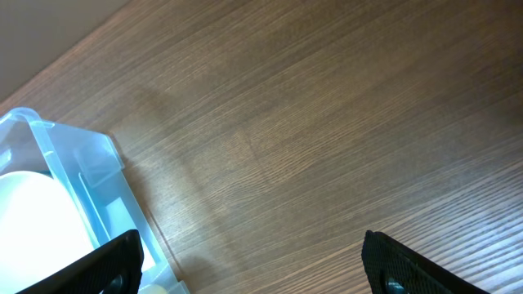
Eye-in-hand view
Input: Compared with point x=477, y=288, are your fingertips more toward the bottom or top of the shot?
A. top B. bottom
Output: A
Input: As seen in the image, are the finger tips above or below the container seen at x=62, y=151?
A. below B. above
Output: A
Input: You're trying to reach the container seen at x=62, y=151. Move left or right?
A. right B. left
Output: B
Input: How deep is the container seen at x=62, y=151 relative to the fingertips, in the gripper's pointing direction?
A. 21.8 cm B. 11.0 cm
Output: A
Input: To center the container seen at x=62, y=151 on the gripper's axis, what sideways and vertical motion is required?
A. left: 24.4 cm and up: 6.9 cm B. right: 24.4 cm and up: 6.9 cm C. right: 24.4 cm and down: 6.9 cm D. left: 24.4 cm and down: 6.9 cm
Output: D
